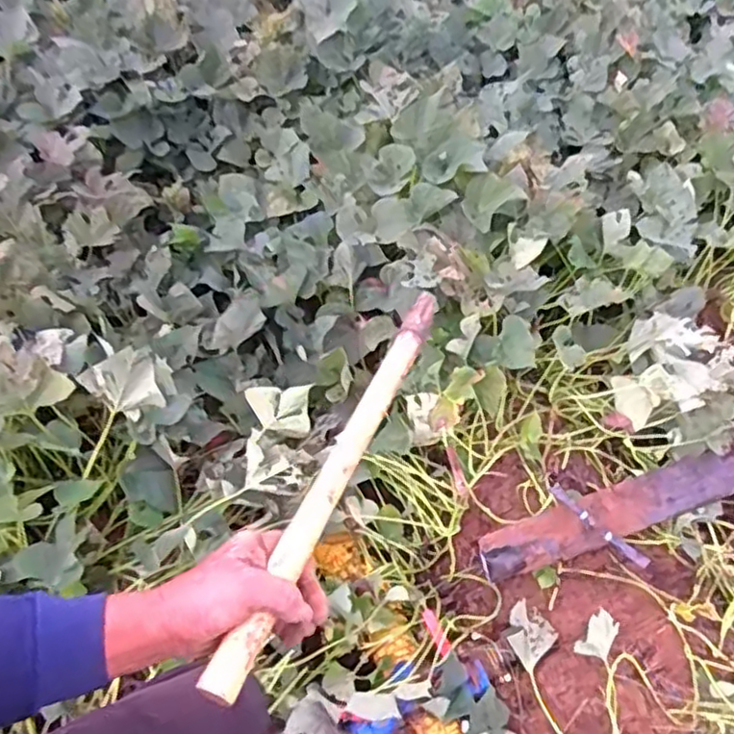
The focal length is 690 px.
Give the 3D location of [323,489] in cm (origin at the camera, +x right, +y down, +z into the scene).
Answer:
(-3.6, 10.5, 59.3)

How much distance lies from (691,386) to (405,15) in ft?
4.123

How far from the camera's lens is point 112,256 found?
1479 millimetres

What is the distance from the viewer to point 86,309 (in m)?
1.377

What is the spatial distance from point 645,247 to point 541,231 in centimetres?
26.2

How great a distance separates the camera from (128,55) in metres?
1.682

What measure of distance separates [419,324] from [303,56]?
135.3 centimetres

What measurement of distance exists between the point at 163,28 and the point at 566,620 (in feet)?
5.435

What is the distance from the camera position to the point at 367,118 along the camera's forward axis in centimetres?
166.3

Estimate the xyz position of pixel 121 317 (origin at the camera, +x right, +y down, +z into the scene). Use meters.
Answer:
(-0.497, -0.098, 1.476)

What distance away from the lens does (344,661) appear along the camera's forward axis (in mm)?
1362

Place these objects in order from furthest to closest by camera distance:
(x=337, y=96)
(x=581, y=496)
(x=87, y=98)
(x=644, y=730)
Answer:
(x=337, y=96), (x=87, y=98), (x=581, y=496), (x=644, y=730)

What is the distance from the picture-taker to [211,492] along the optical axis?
1.335 m

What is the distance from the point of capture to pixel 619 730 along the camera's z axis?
120.9 centimetres

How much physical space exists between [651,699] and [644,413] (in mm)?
581

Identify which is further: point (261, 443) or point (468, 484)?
point (468, 484)

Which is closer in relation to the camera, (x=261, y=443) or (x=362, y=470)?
(x=261, y=443)

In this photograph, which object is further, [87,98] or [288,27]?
[288,27]

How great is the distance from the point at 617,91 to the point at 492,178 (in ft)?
1.984

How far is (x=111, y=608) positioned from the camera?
50.0 centimetres

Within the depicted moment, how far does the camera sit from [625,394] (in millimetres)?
1463

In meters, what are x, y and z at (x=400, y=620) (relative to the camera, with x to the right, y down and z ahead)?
(0.071, 0.524, 1.404)

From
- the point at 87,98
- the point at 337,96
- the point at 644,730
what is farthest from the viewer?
the point at 337,96
